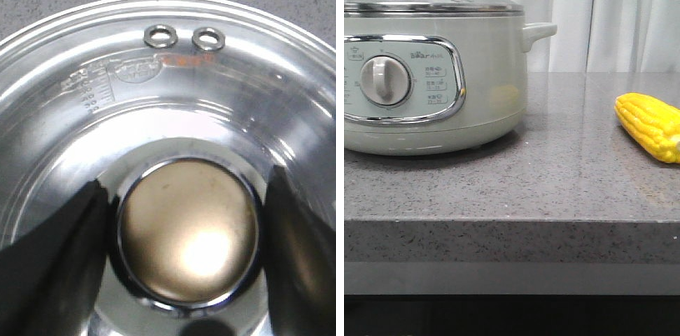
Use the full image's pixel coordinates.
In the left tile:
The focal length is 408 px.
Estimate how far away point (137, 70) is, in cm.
21.6
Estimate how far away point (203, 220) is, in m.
0.108
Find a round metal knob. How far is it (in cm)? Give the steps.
Pixel: (188, 218)
Opposite edges: (188, 160), (188, 305)
Apparent span = 305 - 160 = 145 px
Real span ≈ 3.7 cm
Distance = focal length · real span / apparent span = 408 · 3.7 / 145 = 10.4 cm
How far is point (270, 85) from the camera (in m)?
0.218
